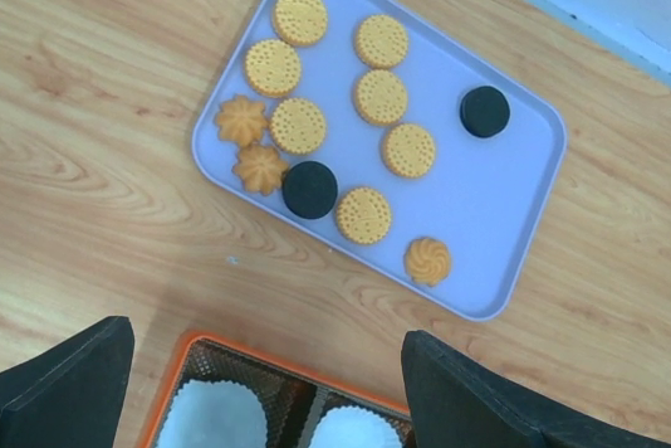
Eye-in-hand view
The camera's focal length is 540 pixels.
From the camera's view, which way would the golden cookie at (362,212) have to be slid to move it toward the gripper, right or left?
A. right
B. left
B.
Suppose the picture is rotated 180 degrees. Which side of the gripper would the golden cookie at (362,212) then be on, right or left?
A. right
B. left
B.
